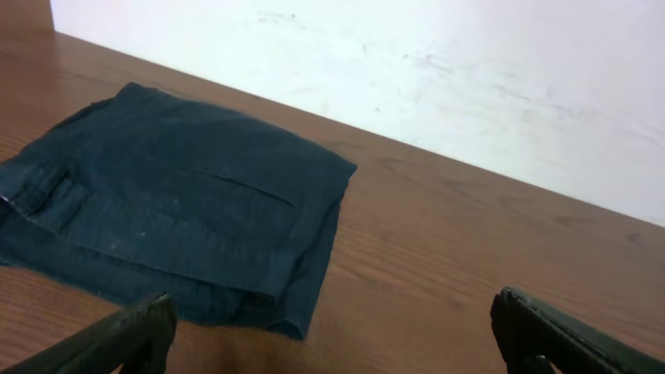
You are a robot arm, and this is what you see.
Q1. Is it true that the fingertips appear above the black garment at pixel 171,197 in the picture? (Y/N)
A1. N

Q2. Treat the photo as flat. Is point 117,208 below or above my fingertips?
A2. above

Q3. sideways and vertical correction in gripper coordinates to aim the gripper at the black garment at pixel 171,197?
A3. 13.1 centimetres to the left, 5.5 centimetres down

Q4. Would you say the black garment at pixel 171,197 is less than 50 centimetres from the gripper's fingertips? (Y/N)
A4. Y

